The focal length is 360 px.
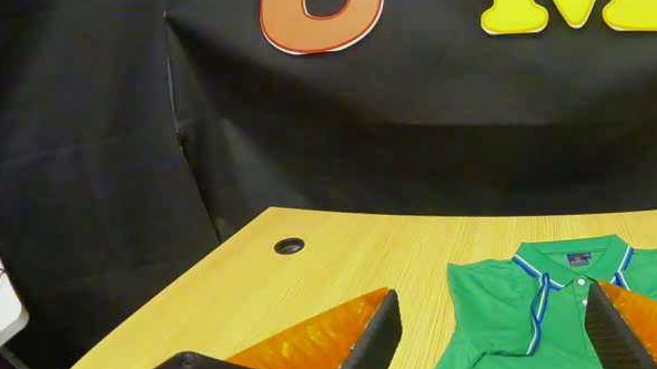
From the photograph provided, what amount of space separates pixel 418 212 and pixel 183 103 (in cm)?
64.9

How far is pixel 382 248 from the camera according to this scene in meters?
0.564

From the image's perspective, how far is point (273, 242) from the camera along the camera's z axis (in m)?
0.652

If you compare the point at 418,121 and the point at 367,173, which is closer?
the point at 418,121

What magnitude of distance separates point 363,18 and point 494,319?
569mm

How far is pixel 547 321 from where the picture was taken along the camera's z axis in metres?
0.318

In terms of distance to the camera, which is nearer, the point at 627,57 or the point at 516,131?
the point at 627,57

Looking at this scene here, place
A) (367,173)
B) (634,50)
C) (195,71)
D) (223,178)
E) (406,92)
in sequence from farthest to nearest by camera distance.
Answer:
(223,178)
(195,71)
(367,173)
(406,92)
(634,50)

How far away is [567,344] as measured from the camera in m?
0.279

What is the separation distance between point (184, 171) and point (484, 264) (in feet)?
2.556

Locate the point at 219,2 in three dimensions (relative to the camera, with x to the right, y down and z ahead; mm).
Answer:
(-296, -435, 700)

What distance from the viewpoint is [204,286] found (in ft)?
1.803

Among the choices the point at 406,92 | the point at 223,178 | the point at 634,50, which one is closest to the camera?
the point at 634,50

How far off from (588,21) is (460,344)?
0.536 m

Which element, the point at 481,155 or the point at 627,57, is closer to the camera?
the point at 627,57

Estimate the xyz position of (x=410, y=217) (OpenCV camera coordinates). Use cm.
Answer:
(14.6, 7.0, 63.6)

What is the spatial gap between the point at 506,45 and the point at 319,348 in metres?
0.536

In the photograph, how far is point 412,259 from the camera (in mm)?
519

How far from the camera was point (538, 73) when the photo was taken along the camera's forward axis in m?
0.445

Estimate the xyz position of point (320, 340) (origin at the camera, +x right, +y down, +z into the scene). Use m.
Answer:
(-0.008, 0.061, 0.116)

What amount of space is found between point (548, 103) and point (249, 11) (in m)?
0.634

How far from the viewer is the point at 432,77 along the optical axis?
544 mm

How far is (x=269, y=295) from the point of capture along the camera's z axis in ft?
1.669
